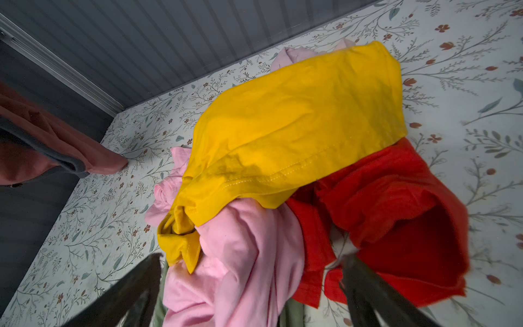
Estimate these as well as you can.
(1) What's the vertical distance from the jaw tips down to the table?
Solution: approximately 16.3 cm
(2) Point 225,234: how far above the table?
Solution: approximately 10.7 cm
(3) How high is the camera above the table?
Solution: approximately 25.9 cm
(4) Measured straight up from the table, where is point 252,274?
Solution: approximately 10.0 cm
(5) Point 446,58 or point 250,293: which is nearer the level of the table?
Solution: point 446,58
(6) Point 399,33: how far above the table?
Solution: approximately 0.0 cm
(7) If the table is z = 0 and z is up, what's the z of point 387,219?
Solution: approximately 8.7 cm
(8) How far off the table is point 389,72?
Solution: approximately 9.1 cm
